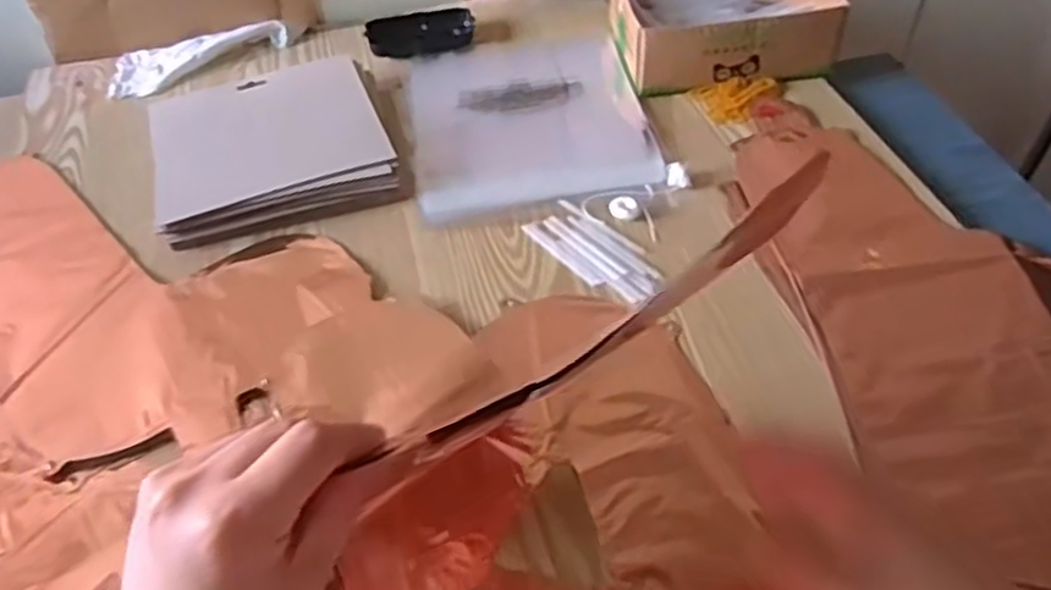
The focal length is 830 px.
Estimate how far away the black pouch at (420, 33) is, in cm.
83.9
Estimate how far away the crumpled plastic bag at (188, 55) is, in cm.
84.3
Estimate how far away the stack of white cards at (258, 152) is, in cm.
71.6
